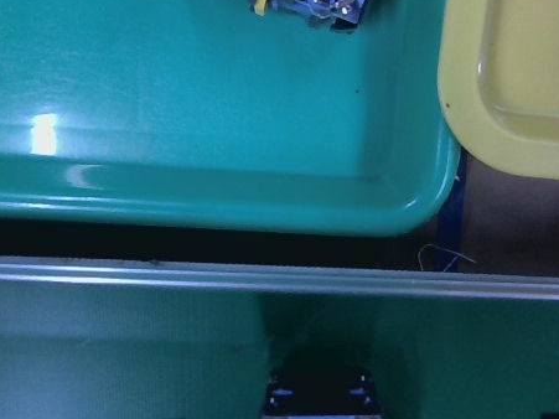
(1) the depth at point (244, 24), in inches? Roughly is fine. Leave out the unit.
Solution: 9
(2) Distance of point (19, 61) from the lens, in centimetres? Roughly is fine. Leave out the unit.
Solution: 24
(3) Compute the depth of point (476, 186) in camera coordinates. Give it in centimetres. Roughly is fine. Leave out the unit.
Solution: 24
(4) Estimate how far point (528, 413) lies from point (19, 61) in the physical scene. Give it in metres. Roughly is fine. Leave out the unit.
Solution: 0.23
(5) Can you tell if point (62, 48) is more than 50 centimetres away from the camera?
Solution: No
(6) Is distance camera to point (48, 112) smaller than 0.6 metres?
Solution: Yes
